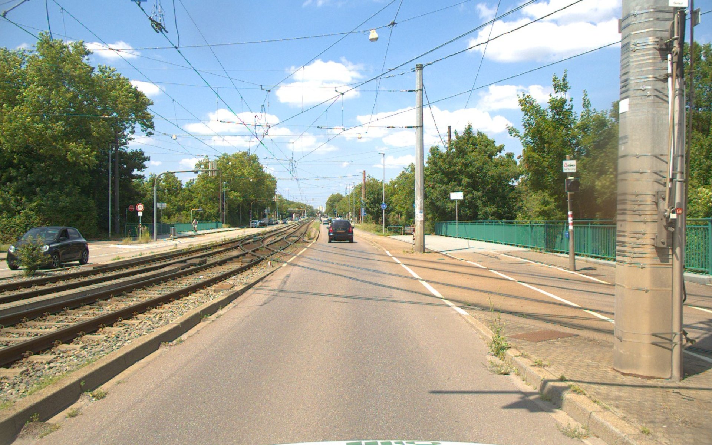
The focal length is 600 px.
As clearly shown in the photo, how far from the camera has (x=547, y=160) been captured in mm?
24265

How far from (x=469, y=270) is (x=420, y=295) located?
248 inches

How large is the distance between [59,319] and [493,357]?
713cm

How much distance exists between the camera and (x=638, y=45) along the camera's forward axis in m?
5.80

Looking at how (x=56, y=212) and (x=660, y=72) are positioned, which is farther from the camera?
(x=56, y=212)

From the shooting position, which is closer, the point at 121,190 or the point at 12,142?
the point at 12,142

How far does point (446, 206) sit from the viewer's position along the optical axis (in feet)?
175

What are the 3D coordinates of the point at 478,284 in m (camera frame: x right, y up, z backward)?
(2.85, -1.52, -14.59)

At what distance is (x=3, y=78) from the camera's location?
53.7 metres

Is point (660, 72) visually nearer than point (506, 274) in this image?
Yes

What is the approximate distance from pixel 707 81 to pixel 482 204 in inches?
773

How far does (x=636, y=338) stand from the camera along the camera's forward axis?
5809 mm

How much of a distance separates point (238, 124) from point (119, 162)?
41559 millimetres

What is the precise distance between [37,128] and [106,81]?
330 inches

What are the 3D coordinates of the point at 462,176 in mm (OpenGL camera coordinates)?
(9132, 3657, -54124)

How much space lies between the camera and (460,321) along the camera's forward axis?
9.17 meters

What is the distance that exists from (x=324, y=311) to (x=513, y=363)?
4519 mm

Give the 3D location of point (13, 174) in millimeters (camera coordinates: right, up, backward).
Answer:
(-31489, 3790, -54116)

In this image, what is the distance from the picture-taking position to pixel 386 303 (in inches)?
446

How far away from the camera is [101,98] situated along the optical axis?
186ft

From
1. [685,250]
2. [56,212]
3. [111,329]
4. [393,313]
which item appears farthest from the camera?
[56,212]

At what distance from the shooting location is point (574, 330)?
8.24m

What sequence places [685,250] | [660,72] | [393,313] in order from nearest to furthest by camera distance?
[685,250]
[660,72]
[393,313]
